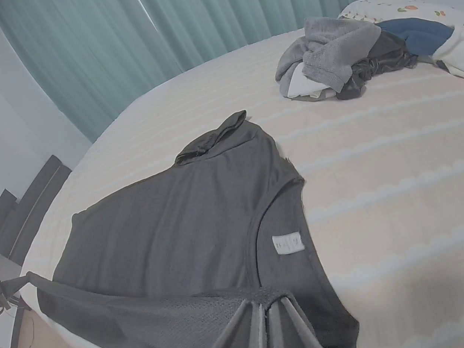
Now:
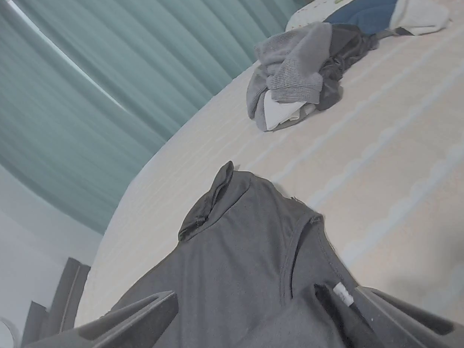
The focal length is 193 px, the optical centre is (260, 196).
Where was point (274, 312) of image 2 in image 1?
[240, 238]
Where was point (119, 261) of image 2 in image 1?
[107, 168]
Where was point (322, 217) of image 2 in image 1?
[303, 181]
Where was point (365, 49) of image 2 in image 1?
[402, 64]
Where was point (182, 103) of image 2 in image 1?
[213, 40]
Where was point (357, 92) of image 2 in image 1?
[376, 97]
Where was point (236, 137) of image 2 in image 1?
[256, 92]
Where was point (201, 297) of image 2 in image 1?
[181, 213]
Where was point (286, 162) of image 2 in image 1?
[292, 129]
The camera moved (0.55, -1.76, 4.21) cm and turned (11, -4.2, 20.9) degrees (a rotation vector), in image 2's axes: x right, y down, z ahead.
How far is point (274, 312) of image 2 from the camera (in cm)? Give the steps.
Match in image 1: (240, 238)
Lens distortion: too large to triangulate
Depth by eye ~ 16.7 cm
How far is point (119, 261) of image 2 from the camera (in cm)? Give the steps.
Match in image 1: (107, 168)
Lens distortion: too large to triangulate
Depth by eye ~ 54.4 cm
